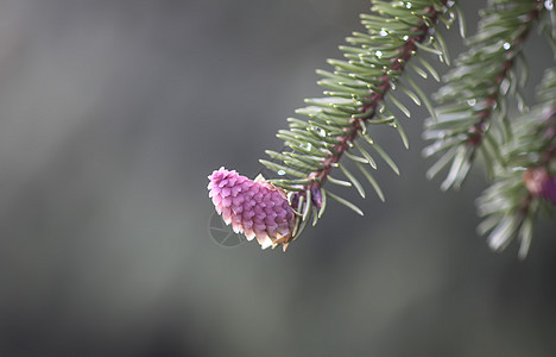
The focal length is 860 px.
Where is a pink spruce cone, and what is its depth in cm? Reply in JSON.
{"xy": [252, 207], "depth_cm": 20.4}
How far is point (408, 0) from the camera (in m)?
0.215
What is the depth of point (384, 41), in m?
0.220
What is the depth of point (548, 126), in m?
0.207
